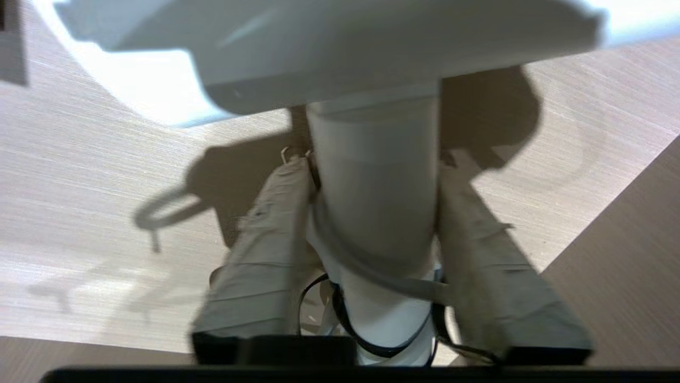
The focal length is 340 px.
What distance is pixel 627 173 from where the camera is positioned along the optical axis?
0.160 meters

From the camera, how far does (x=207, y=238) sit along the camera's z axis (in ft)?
0.497

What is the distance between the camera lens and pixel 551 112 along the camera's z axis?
5.39 inches

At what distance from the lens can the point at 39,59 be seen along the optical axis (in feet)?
0.338

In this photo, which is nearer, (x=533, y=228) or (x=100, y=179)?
(x=100, y=179)

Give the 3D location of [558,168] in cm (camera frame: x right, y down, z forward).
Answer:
(9.8, -1.1, 15.4)

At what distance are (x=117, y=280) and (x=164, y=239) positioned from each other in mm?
37

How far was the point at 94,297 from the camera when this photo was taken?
164 millimetres

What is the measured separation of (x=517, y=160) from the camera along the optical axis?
0.487 ft

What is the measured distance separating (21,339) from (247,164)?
0.162m

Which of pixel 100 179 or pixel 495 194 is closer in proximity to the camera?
pixel 100 179

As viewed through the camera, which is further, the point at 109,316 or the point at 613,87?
the point at 109,316

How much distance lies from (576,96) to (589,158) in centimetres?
3.5

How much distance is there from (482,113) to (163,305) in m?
0.176

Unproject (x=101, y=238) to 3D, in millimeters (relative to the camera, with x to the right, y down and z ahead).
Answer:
(-103, 20, 144)

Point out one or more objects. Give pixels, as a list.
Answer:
- dryer [380,175]

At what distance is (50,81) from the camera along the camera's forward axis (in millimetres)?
107

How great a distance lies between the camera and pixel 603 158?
6.04 inches
